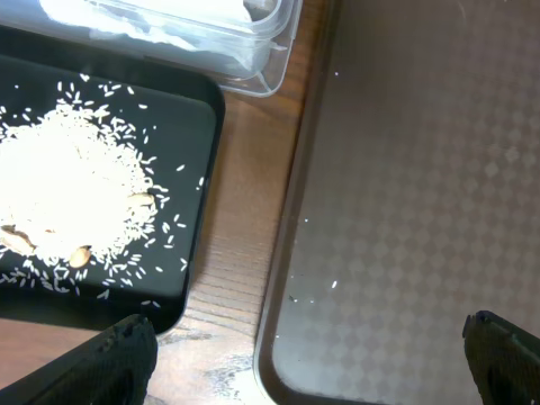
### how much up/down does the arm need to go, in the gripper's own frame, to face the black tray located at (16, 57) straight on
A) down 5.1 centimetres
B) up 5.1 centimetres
B

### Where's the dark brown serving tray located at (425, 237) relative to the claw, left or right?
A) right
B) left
A

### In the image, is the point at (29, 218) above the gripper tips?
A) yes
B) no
A

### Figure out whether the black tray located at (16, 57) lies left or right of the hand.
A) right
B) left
B

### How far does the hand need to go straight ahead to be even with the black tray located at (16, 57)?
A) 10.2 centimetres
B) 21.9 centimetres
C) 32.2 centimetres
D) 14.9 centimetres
B

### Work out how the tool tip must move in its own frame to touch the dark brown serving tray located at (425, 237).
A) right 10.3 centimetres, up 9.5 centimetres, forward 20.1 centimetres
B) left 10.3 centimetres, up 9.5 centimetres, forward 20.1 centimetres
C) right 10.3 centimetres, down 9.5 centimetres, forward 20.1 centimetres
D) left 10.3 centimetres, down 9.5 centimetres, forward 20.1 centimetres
C

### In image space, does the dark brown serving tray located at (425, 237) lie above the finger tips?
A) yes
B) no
A

